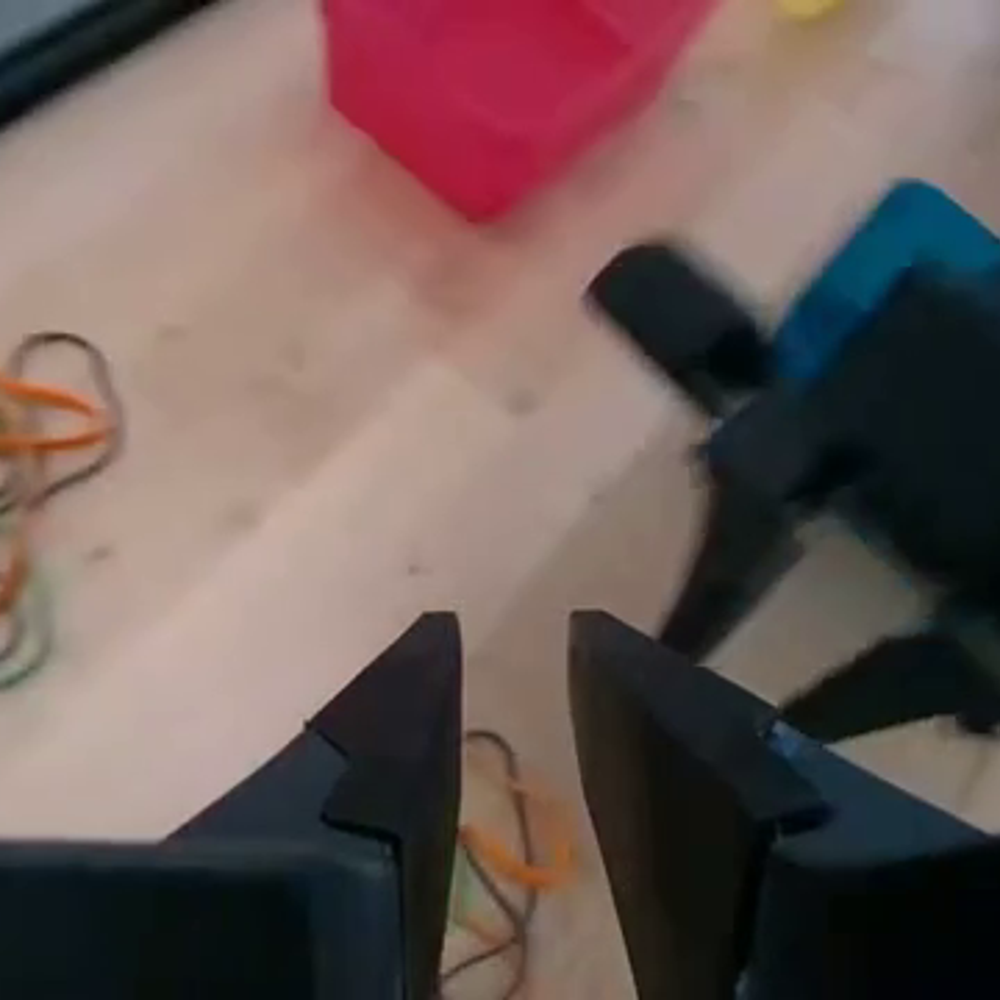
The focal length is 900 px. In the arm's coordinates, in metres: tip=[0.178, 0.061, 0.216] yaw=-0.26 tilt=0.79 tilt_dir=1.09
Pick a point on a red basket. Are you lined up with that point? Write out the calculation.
Red basket: at (548, 81)
Spot straight below the gripper: (317, 824)
Gap right in the image: about 0.099 m
Gap up in the image: about 0.365 m
Image right, in the arm's axes = (cos(yaw), sin(yaw)) = (cos(-0.26), sin(-0.26)) = (0.966, -0.257)
Image up, in the arm's axes = (-sin(yaw), cos(yaw)) = (0.257, 0.966)
Move = gap right * image right + gap up * image up = 0.099 * (0.966, -0.257) + 0.365 * (0.257, 0.966) = (0.189, 0.327) m
Goal = tip + move = (0.178, 0.061) + (0.189, 0.327) = (0.367, 0.388) m
Distance to move = sqrt(0.189^2 + 0.327^2) = 0.378 m
Lined up (within 0.02 m)? 0.378 >= 0.02, so no
